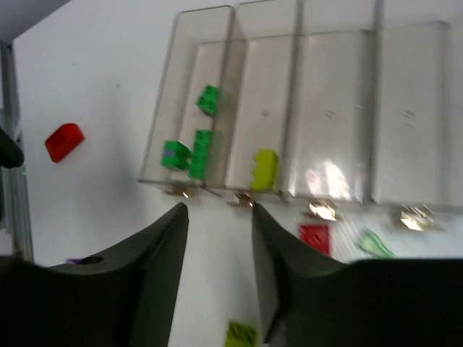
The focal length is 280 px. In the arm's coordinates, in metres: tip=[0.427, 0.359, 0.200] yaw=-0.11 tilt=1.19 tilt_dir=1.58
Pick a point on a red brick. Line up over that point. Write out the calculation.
Red brick: pixel (315, 237)
Where the gripper would land: (274, 237)
Error right in the image ≈ 0.045 m
Error up in the image ≈ -0.002 m
Image right, in the arm's axes = (cos(yaw), sin(yaw)) = (cos(-0.11), sin(-0.11)) = (0.994, -0.110)
Image up, in the arm's axes = (-sin(yaw), cos(yaw)) = (0.110, 0.994)
Move = error right * image right + error up * image up = 0.045 * (0.994, -0.110) + (-0.002) * (0.110, 0.994) = (0.045, -0.007) m
New position = tip + move = (0.427, 0.359) + (0.045, -0.007) = (0.472, 0.352) m
Length of the move = sqrt(0.045^2 + (-0.007)^2) = 0.046 m
Lined up before moving (within 0.02 m)? 0.046 >= 0.02, so no
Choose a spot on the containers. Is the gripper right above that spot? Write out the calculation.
Containers: pixel (405, 87)
Where the gripper would land: (274, 237)
Error right in the image ≈ 0.152 m
Error up in the image ≈ 0.157 m
Image right, in the arm's axes = (cos(yaw), sin(yaw)) = (cos(-0.11), sin(-0.11)) = (0.994, -0.110)
Image up, in the arm's axes = (-sin(yaw), cos(yaw)) = (0.110, 0.994)
Move = error right * image right + error up * image up = 0.152 * (0.994, -0.110) + 0.157 * (0.110, 0.994) = (0.168, 0.139) m
New position = tip + move = (0.427, 0.359) + (0.168, 0.139) = (0.595, 0.498) m
Length of the move = sqrt(0.168^2 + 0.139^2) = 0.218 m
Lined up (within 0.02 m)? 0.218 >= 0.02, so no
